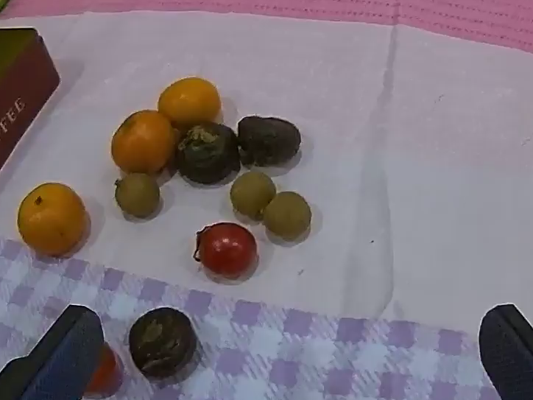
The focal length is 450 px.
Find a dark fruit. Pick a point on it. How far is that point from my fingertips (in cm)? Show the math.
Where the fingertips would meet: pixel (296, 303), depth ~ 12.9 cm
Dark fruit: pixel (206, 151), depth ~ 25.5 cm
Forward = object depth - fingertip depth = 25.5 - 12.9 = 12.6 cm
Right of the fingertips ~ -5.0 cm
Down from the fingertips ~ -5.2 cm
Distance = sqrt(forward**2 + right**2 + down**2) = sqrt(12.6**2 + (-5.0)**2 + (-5.2)**2) = 14.5 cm
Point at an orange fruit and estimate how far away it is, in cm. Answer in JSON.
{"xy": [51, 217], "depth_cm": 22.3}
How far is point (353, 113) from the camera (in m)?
0.299
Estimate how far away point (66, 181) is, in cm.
27.3
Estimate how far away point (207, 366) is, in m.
0.201
